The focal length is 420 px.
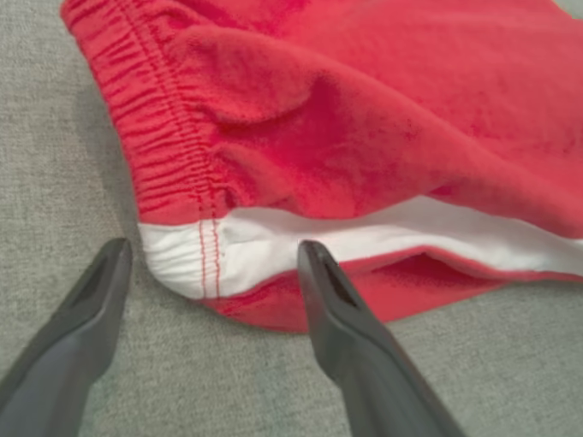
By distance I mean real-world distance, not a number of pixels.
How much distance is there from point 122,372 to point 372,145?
8.7 cm

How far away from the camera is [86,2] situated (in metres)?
0.097

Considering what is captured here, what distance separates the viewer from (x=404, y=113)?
0.368 feet

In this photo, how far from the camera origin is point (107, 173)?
122mm

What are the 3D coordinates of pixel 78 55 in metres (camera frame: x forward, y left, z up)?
(0.138, 0.075, 0.059)

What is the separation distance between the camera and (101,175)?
0.121 metres

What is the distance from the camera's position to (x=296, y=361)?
12.7cm

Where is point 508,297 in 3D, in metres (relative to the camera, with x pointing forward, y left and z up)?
(0.187, -0.086, -0.032)

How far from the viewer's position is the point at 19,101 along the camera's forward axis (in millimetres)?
119

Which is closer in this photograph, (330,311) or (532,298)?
(330,311)

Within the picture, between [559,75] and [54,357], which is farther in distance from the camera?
[559,75]

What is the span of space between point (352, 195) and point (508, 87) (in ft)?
0.226

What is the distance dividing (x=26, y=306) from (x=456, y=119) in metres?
0.134

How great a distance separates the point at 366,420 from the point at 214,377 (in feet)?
0.178

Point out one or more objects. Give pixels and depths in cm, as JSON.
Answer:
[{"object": "elastic waistband", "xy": [158, 126], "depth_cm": 9.8}]

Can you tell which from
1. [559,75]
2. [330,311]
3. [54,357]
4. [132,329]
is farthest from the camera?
[559,75]

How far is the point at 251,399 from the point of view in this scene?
0.379ft

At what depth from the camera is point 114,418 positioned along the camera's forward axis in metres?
0.096
